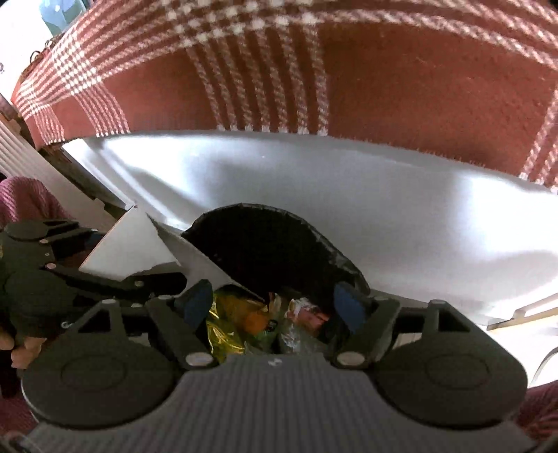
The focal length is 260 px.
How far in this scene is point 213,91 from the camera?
15.4 centimetres

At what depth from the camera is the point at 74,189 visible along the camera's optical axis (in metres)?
0.65

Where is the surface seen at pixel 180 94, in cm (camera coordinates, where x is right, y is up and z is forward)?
(-7.1, 9.4, 16.6)

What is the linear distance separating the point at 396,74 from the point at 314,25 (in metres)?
0.04

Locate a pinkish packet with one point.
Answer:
(310,314)

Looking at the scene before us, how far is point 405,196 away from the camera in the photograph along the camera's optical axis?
0.24m

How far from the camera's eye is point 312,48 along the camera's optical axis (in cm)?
10.4

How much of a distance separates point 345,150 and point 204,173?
23.2cm

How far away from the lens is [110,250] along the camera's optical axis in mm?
150

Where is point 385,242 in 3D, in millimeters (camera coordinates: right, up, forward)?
(151, -28, 337)

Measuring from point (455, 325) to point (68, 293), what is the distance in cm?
17.4

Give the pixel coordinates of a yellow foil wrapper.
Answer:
(223, 331)

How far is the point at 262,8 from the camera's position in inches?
3.61

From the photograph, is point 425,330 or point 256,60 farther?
point 256,60

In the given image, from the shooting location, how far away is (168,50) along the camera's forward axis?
0.13m

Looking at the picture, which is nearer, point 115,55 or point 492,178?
point 115,55

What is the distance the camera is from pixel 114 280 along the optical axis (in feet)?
0.44

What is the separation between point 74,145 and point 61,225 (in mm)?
541
